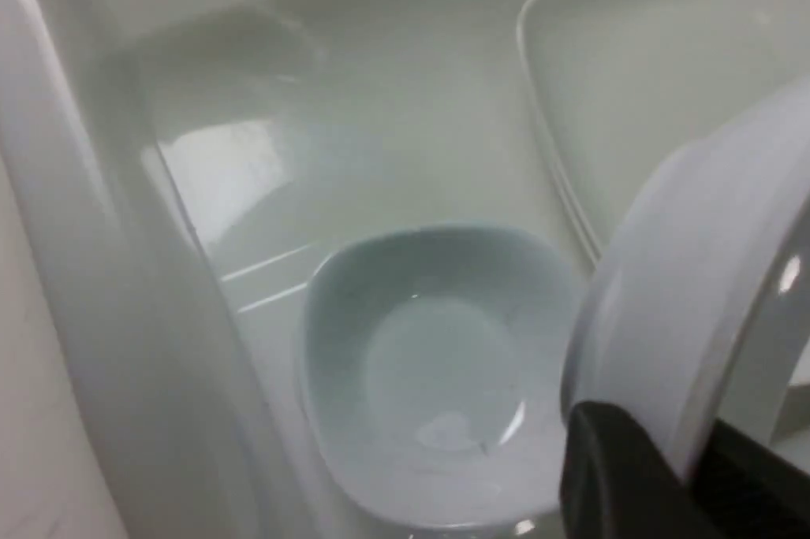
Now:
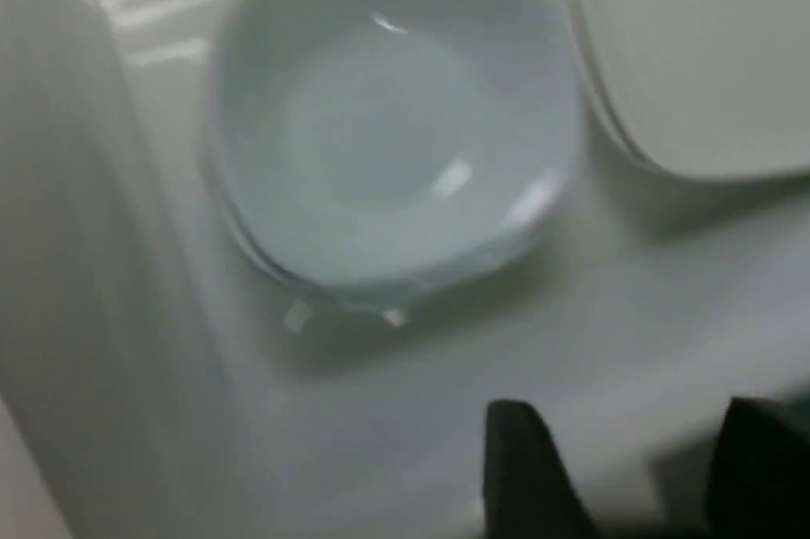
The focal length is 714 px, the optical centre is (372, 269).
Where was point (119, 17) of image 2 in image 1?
[228, 280]
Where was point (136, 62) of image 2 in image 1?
[241, 312]
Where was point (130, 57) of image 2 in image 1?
[236, 309]
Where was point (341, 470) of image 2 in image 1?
out of view
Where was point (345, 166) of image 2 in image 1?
[403, 382]
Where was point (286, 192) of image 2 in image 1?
[356, 408]
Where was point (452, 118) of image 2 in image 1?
[488, 337]
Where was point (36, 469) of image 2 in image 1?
out of view
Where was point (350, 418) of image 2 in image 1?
out of view
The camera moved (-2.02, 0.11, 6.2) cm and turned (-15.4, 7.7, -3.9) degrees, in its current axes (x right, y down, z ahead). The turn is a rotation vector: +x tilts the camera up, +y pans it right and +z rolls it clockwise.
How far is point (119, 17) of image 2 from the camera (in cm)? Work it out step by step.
Same point in image 1: (228, 280)
Lens distortion: small
Corrected for the turn = (228, 280) rotated by (15.4, -7.7, 3.9) degrees = (124, 66)
Parallax in y = 66 - 17 = 49 px
Pixels from centre = 66 - 269 = -203 px
Depth = (focal length · move down - pixels from centre · move ahead) / parallax = (714 · 0.11 - (-203) · 6.2) / 49 = (78.54 - (-1258.6)) / 49 = 1337.14 / 49 = 27.3 cm
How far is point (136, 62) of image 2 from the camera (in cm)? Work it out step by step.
Same point in image 1: (241, 312)
Lens distortion: small
Corrected for the turn = (241, 312) rotated by (15.4, -7.7, 3.9) degrees = (138, 103)
Parallax in y = 103 - 62 = 41 px
Pixels from centre = 103 - 269 = -166 px
Depth = (focal length · move down - pixels from centre · move ahead) / parallax = (714 · 0.11 - (-166) · 6.2) / 41 = (78.54 - (-1029.2)) / 41 = 1107.74 / 41 = 27.0 cm
